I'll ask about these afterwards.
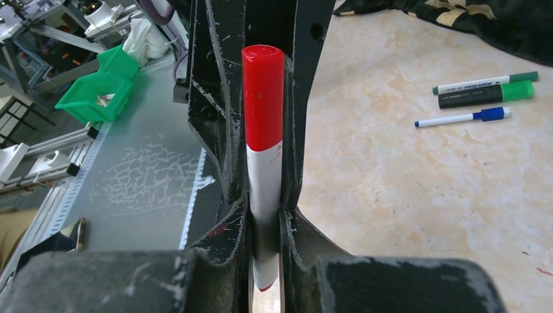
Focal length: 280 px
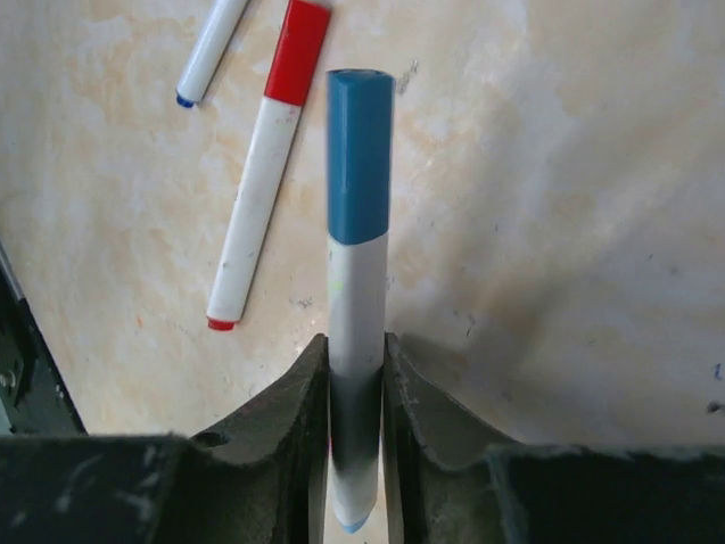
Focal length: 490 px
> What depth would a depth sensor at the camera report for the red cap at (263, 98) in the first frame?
Approx. 3.4 inches.
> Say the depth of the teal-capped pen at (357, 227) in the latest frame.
Approx. 3.7 inches.
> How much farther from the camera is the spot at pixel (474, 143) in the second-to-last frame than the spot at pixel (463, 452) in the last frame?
11.6 inches.
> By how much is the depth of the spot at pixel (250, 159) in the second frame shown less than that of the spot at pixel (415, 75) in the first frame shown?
11.7 inches.
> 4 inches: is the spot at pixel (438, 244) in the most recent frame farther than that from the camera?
Yes.
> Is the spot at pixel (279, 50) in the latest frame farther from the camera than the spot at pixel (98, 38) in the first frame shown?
No.
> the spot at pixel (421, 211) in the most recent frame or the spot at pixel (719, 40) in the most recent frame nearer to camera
The spot at pixel (719, 40) in the most recent frame.
